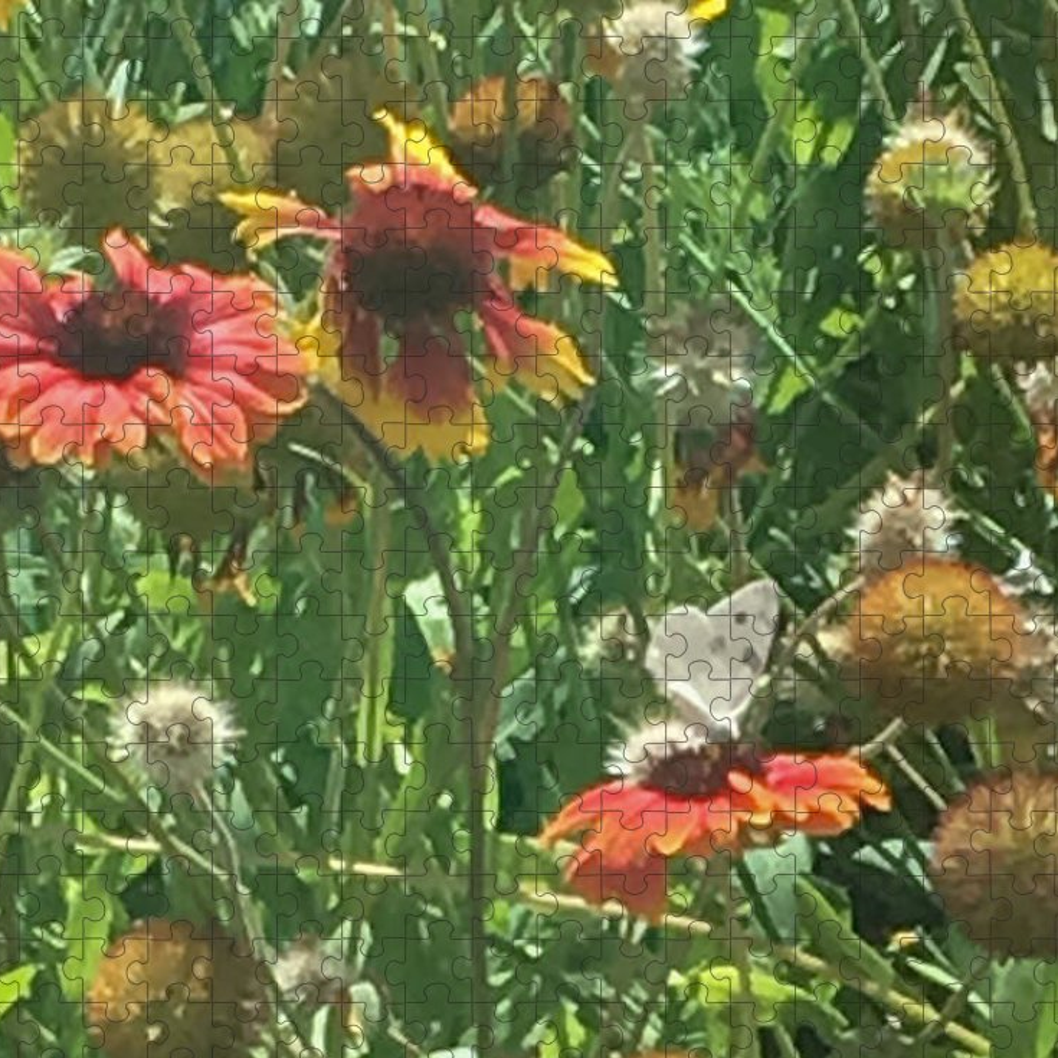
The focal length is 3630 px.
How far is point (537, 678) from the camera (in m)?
0.646
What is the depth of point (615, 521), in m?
0.655
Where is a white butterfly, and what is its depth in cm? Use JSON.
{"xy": [714, 655], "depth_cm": 51.2}
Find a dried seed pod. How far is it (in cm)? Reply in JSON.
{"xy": [1028, 864], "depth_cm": 50.5}
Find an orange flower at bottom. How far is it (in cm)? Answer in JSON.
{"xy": [703, 811], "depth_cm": 50.0}
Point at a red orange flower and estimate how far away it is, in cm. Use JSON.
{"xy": [423, 294], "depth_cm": 55.5}
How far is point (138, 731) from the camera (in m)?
0.518
